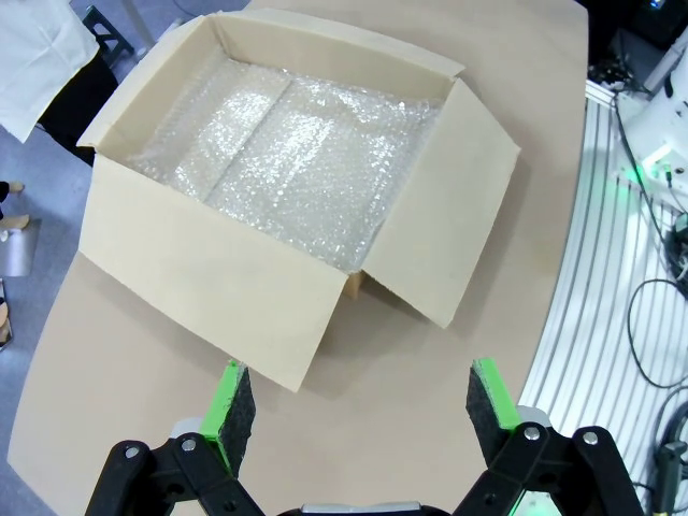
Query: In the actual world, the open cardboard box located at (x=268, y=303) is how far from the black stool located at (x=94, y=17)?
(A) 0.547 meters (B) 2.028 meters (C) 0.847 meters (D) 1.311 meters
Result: (B)
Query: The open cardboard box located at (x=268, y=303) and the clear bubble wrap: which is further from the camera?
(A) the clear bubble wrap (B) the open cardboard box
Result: (A)
